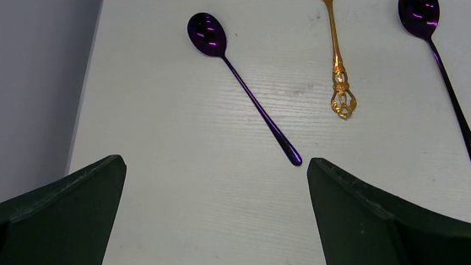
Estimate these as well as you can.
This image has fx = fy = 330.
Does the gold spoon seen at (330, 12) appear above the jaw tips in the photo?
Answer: Yes.
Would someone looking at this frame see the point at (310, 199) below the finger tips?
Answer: Yes.
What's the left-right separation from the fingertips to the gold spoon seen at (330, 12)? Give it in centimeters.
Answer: Right 11.8 cm.
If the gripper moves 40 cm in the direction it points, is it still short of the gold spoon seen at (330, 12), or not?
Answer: No.
